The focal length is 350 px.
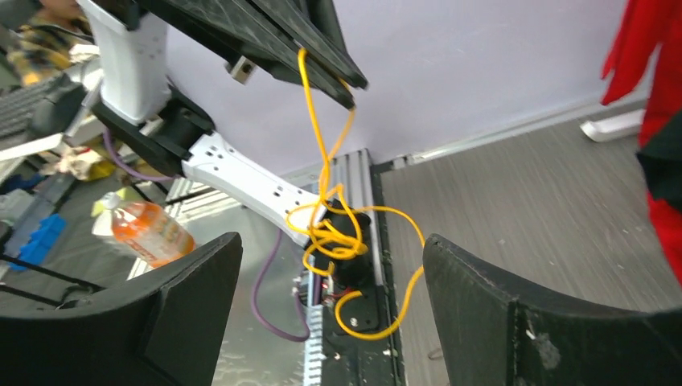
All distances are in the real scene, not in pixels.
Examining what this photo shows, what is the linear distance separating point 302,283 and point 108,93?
15.34 inches

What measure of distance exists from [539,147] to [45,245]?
347.8 centimetres

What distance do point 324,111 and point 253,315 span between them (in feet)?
1.355

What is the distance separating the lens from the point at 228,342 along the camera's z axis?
0.574m

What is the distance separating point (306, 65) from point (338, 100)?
0.064ft

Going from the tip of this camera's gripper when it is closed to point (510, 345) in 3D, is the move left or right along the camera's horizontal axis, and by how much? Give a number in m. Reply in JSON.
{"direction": "right", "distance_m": 0.041}

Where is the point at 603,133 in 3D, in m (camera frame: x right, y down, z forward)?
(0.424, -0.102, 0.546)

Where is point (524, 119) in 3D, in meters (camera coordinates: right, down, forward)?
(0.383, -0.159, 0.704)

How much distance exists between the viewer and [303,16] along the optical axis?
144mm

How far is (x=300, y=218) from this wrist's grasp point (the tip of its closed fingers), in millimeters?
313

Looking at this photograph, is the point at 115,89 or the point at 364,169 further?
the point at 364,169

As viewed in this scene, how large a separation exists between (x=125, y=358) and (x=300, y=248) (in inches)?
23.20

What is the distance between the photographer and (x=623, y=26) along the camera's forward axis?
408mm

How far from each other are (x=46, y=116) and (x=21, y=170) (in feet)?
12.800

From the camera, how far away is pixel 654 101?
44.8 cm

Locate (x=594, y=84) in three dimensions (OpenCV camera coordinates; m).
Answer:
(0.495, -0.216, 0.660)

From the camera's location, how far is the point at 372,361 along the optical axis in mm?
465

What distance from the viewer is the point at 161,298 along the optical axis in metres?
0.082

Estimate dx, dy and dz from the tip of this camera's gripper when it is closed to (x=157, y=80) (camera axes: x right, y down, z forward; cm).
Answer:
(-19.6, -14.8, 23.3)

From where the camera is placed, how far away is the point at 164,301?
0.084 metres

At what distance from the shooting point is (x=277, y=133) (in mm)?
751

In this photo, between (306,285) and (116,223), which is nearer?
(306,285)

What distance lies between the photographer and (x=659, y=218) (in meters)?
0.436

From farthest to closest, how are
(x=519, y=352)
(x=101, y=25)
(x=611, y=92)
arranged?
(x=611, y=92)
(x=101, y=25)
(x=519, y=352)

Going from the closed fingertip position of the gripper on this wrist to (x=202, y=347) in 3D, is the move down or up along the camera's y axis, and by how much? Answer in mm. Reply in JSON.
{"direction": "down", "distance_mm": 29}

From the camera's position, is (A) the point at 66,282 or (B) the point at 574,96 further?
(A) the point at 66,282

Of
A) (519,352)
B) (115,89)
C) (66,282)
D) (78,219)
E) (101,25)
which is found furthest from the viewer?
(78,219)
